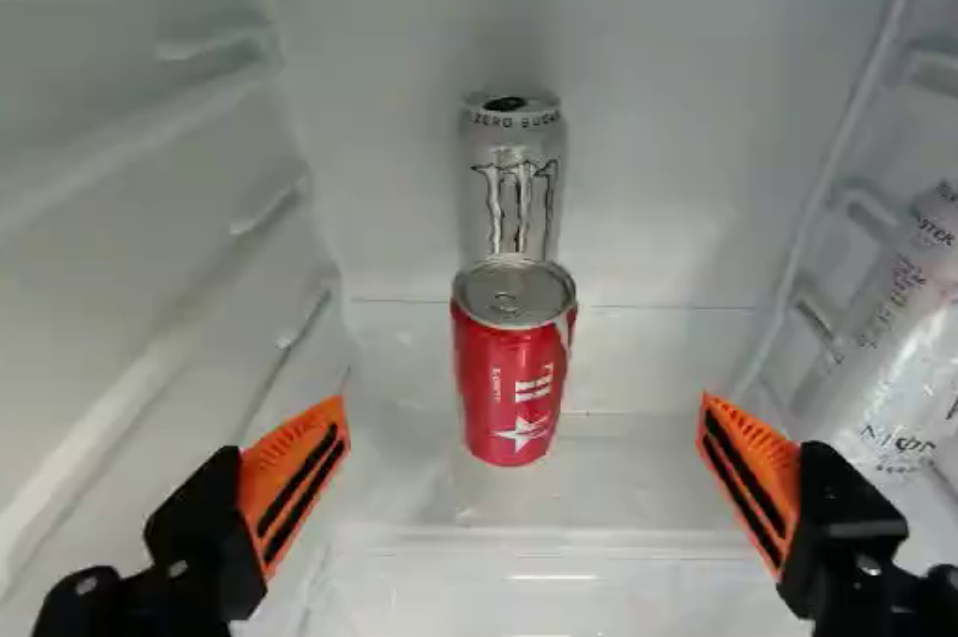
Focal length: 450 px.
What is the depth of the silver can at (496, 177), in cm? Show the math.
Physical span ≈ 5.8 cm
Endpoints: (460, 177), (563, 177)
Span in pixels = 563 - 460 = 103 px
Distance = focal length · physical span / span in pixels = 450 · 5.8 / 103 = 25.3 cm
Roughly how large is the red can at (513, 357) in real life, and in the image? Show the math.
Physical span ≈ 10.3 cm
Endpoints: (513, 257), (513, 465)
Span in pixels = 465 - 257 = 208 px
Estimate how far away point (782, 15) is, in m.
0.257
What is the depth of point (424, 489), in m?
0.402
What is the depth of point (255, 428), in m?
0.267
